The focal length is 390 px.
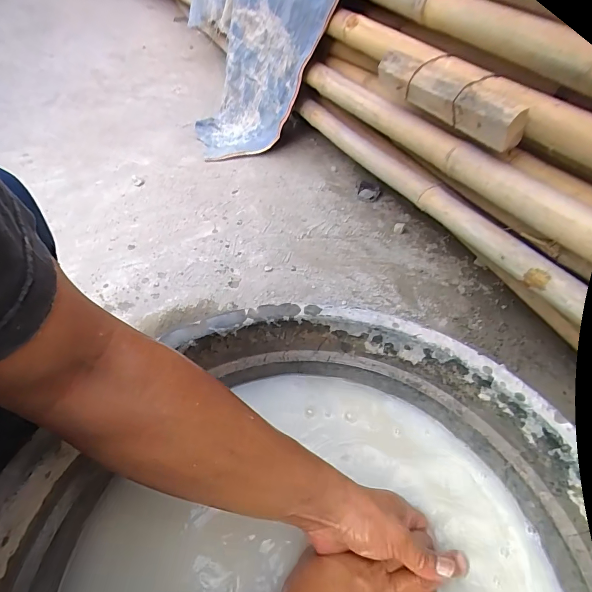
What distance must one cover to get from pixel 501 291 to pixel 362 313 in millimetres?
520

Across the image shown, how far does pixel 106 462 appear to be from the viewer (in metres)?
0.280

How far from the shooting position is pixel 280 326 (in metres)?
0.450

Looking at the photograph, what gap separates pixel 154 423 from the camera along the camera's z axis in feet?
0.894

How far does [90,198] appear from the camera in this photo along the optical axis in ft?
3.527

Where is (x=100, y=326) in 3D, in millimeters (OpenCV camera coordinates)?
(-130, 20, 260)

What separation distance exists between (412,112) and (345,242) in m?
0.305

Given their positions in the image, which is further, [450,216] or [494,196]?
[450,216]

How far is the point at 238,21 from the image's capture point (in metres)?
1.203

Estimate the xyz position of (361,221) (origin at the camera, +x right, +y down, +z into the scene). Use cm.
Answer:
(16.1, -18.1, 95.7)

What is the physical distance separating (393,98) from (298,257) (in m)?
0.359

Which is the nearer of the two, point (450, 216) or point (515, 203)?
point (515, 203)

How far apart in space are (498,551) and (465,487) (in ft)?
0.196

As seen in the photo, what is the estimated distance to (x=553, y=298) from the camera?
0.558 meters

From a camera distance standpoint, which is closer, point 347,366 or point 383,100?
point 347,366

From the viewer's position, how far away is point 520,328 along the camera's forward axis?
769mm

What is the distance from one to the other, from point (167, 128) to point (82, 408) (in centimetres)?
132.6

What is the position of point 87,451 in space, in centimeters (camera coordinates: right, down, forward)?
(-14.5, 10.8, 27.3)

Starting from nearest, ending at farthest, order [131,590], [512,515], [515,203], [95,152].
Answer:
[131,590] < [512,515] < [515,203] < [95,152]

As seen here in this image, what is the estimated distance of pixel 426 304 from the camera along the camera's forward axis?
765 millimetres

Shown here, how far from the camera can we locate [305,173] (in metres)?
1.135

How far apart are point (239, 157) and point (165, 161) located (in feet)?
0.744

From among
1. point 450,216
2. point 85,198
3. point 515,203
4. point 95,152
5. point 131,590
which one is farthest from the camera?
point 95,152
